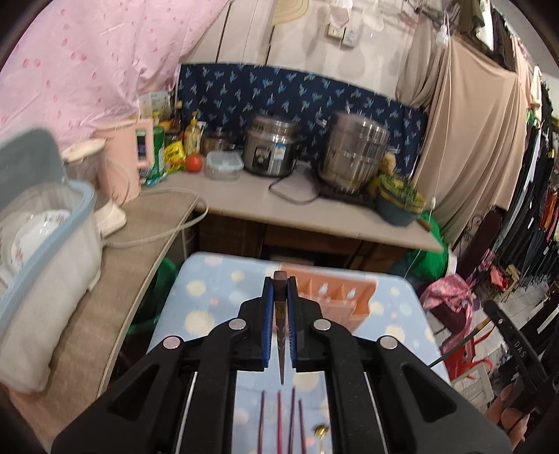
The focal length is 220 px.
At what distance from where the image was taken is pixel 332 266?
1.141 meters

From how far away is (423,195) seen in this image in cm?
107.0

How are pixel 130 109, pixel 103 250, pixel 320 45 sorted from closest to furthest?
1. pixel 103 250
2. pixel 130 109
3. pixel 320 45

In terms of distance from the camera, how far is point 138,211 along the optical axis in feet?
1.724

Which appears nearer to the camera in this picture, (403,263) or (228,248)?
(228,248)

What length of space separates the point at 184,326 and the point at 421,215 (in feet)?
4.146

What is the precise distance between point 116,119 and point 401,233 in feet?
4.096

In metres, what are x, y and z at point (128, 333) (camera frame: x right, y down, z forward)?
(-0.431, 0.304, 0.439)

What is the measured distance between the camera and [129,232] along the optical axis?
0.449 m

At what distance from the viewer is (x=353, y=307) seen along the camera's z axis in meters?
0.326

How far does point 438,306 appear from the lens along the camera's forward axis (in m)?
0.892

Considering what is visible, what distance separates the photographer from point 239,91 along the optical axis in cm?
95.9

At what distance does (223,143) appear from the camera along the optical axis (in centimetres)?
98.6

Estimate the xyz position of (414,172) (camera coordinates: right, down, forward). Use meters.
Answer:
(0.794, -0.320, 1.066)

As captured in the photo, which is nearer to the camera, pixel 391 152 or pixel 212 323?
pixel 212 323

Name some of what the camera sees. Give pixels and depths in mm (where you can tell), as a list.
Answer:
- blue cloth (280, 91): 954 mm
- steel steamer pot (356, 150): 775 mm
- table (217, 279): 492 mm
- rice cooker (273, 147): 852 mm
- counter (314, 217): 756 mm
- white tub (45, 265)

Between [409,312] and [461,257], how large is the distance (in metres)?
1.102

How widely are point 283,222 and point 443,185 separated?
43.58 inches
